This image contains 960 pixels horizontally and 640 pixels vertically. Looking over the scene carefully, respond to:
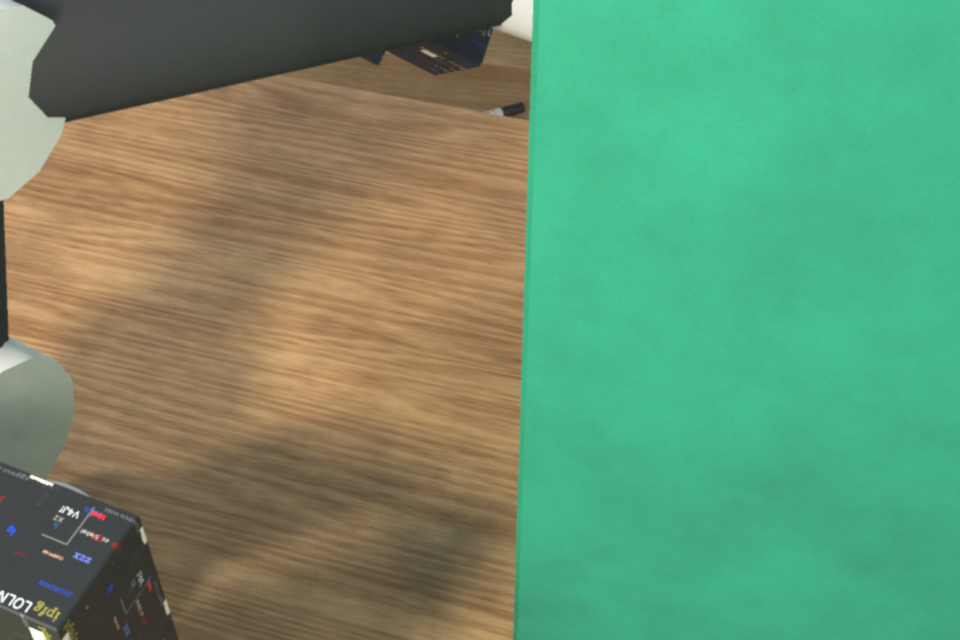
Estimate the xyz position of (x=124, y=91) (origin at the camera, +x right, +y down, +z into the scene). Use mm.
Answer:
(-171, -110, 683)

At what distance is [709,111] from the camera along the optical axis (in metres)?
0.383

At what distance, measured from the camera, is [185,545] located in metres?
0.922

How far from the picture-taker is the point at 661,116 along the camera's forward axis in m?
0.388

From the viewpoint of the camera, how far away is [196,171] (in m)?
1.162

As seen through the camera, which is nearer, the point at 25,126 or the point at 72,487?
the point at 25,126

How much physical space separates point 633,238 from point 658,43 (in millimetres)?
72

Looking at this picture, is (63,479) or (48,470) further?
(63,479)

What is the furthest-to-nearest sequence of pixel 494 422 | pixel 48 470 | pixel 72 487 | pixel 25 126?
pixel 494 422 → pixel 72 487 → pixel 48 470 → pixel 25 126

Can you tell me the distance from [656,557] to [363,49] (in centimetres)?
33.8

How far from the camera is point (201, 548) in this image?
0.921 m

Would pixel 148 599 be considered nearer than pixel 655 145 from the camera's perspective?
No

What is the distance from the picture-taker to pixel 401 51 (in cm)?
103.3

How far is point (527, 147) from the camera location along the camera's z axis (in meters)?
1.181

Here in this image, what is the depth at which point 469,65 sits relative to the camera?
1.018 meters

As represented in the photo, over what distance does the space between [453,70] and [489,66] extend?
50.88 inches

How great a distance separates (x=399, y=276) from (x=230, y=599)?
0.974 feet

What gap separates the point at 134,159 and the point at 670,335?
81.0cm

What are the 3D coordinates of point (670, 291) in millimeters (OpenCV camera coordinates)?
(59, -9, 437)

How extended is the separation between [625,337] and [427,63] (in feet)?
2.042

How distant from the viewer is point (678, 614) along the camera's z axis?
57.2 cm

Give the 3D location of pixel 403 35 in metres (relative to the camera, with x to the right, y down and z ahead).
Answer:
(-0.041, -0.152, 0.757)

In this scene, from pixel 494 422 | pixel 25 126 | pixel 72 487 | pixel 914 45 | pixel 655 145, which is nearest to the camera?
pixel 914 45
